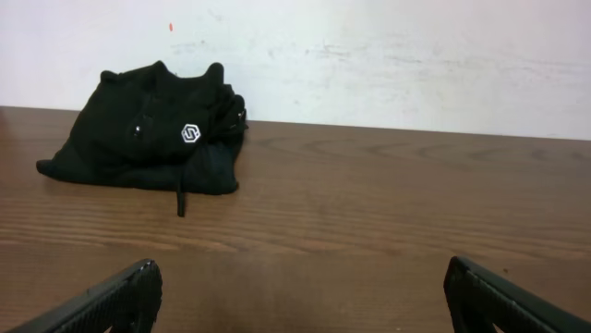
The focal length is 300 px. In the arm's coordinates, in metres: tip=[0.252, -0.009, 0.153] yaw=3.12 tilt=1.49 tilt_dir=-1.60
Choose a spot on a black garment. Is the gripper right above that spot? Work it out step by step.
Black garment: at (157, 134)
Going straight down, the gripper lands: below the image
Error right in the image ~ -0.156 m
Error up in the image ~ 0.249 m
Image right, in the arm's axes = (cos(yaw), sin(yaw)) = (cos(3.12), sin(3.12)) = (-1.000, 0.022)
Image up, in the arm's axes = (-sin(yaw), cos(yaw)) = (-0.022, -1.000)
Move = error right * image right + error up * image up = -0.156 * (-1.000, 0.022) + 0.249 * (-0.022, -1.000) = (0.151, -0.252) m
Target = tip + move = (0.252, -0.009) + (0.151, -0.252) = (0.403, -0.261) m
Length of the move = sqrt(0.151**2 + (-0.252)**2) = 0.294 m
Lined up (within 0.02 m)? 0.294 >= 0.02, so no
